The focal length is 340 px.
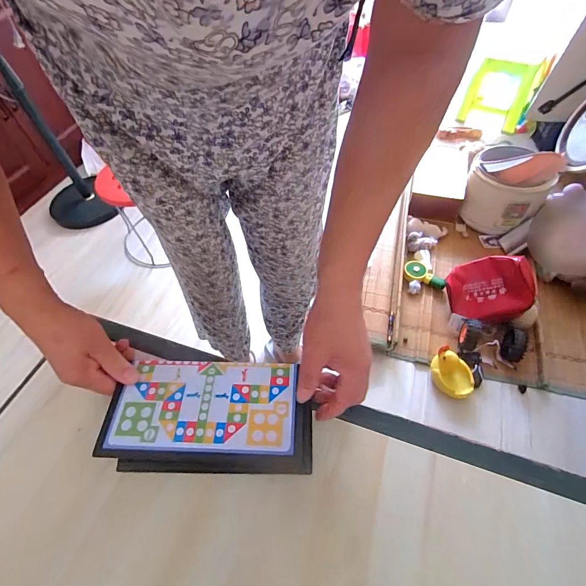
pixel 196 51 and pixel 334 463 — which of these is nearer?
pixel 196 51

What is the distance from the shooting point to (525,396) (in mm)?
915

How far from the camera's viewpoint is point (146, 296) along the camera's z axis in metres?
1.294

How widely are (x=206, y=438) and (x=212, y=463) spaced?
34 mm

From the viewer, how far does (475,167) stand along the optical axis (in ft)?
4.011

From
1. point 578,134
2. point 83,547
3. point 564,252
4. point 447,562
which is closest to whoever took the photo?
point 447,562

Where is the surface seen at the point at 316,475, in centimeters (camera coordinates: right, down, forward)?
(2.3, 17.9, 32.9)

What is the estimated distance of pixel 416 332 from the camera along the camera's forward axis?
105.4 centimetres

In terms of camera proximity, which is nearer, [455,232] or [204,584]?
[204,584]

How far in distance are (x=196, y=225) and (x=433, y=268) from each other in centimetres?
91.0

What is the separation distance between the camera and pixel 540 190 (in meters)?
1.175

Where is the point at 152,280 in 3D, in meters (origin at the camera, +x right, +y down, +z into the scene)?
(-0.546, -0.047, 1.316)

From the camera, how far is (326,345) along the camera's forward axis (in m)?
0.304

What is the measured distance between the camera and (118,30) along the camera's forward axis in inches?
7.12

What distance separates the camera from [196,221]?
534 mm

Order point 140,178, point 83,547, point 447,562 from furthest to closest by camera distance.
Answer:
point 140,178
point 83,547
point 447,562

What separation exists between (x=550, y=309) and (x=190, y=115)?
1.302 m

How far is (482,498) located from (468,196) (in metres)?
1.125

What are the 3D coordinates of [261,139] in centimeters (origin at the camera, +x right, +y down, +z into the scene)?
(-4.0, -19.5, 43.4)

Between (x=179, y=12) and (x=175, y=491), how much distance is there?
37.3 cm

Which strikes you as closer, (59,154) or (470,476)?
(470,476)

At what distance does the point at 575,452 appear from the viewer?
0.792 meters

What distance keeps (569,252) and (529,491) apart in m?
1.329
